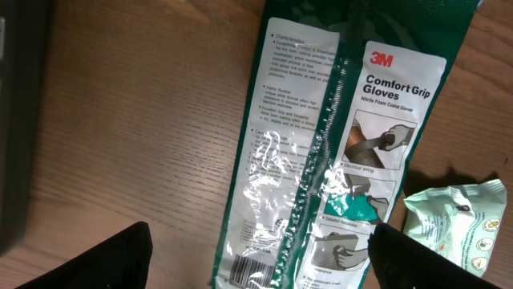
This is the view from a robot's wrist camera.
Q: Sideways bump of the package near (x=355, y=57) with the gripper: trailing edge is left or right, camera view?
A: left
Q: If the package were shoved sideways into the barcode, which side of the package would take the hit, left or right, as the camera sees it?
A: left
Q: If the picture loses rows of pixels from its top, does the barcode outlast the package?
A: yes
